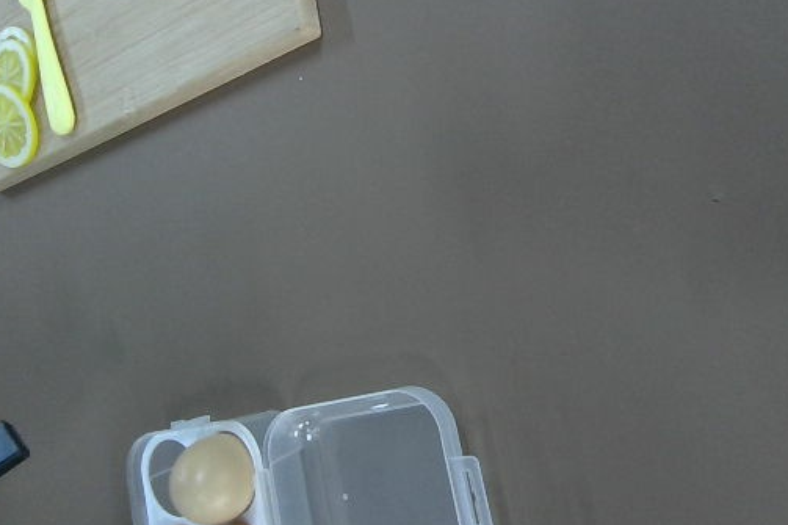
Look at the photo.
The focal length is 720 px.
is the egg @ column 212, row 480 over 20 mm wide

Yes

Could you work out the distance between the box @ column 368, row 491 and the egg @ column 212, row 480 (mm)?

77 mm

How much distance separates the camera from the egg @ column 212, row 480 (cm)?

35.1 cm

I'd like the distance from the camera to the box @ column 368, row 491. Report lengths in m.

0.368 m

